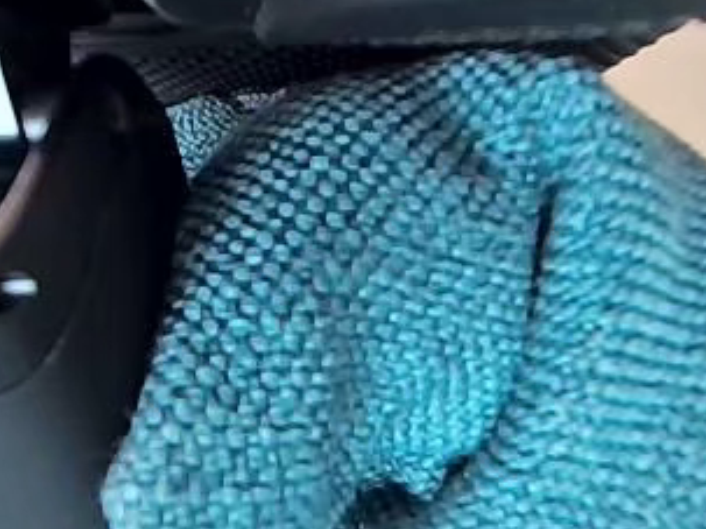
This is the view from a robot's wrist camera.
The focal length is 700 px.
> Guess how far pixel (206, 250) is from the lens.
6.1 centimeters
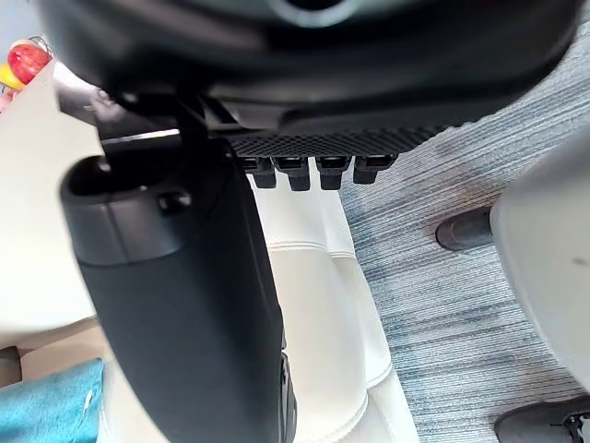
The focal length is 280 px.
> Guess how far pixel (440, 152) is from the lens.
57.0 centimeters
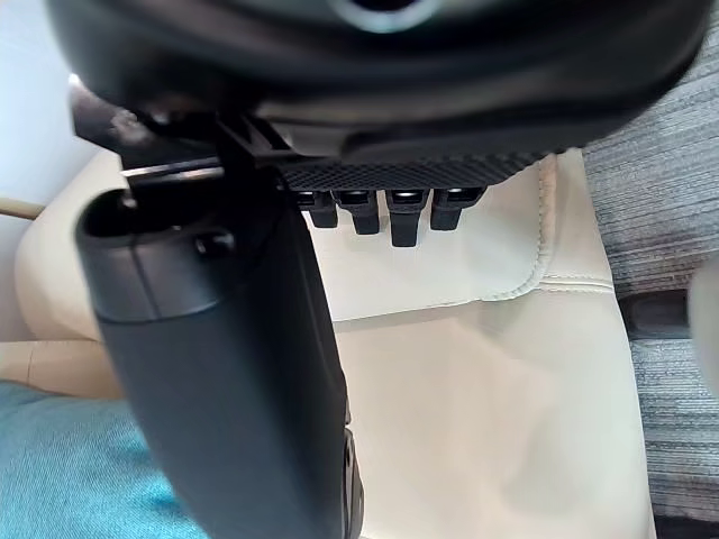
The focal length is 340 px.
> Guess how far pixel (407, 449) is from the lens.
25.9 centimeters
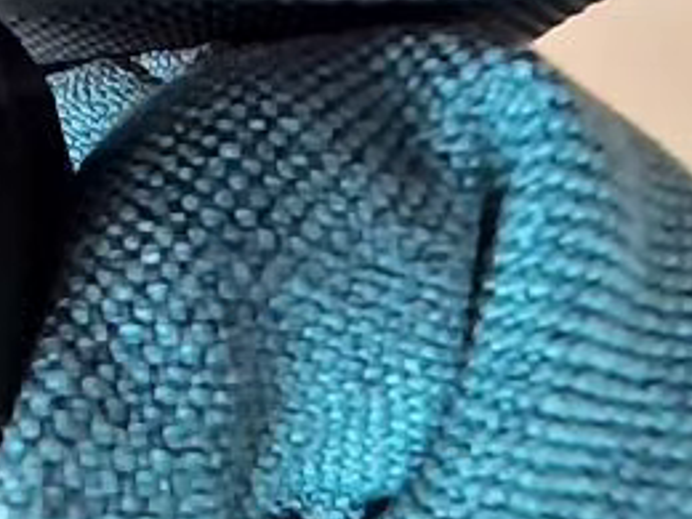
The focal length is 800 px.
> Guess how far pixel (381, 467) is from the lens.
7.0 centimeters
